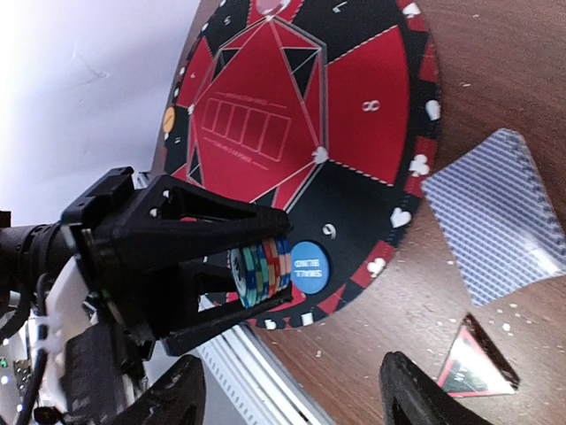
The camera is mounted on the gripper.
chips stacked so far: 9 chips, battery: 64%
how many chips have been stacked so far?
9 chips

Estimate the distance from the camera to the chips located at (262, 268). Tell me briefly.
Roughly 0.139 m from the viewpoint.

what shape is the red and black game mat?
round

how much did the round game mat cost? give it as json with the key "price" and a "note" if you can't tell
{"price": null, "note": "can't tell the price from the photo"}

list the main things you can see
black gripper, colourful chips, game mat, small blind button, patterned card, triangular piece, wooden table

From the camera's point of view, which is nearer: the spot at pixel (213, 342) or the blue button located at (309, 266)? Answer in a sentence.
The blue button located at (309, 266) is nearer.

